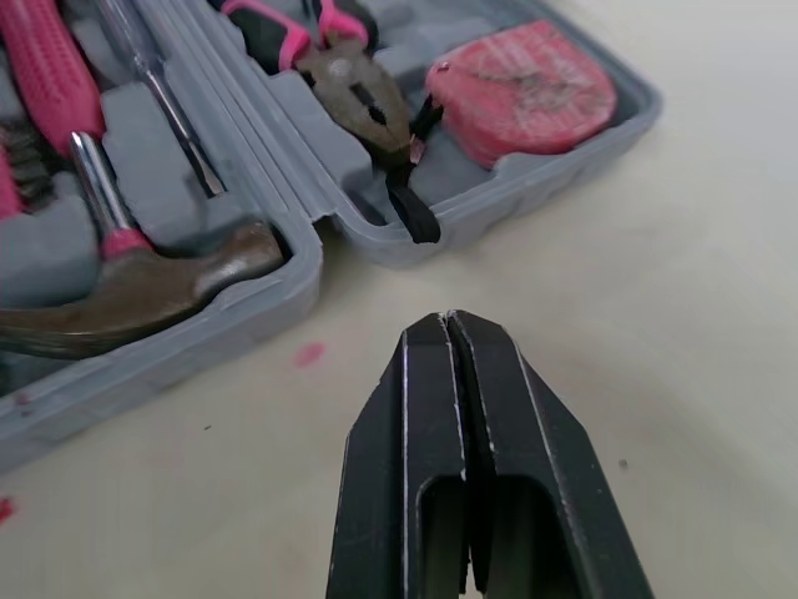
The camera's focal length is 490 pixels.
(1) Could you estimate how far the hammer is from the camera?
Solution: About 12.5 cm from the camera.
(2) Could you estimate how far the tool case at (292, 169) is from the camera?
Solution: About 14.6 cm from the camera.
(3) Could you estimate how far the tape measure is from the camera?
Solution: About 16.6 cm from the camera.
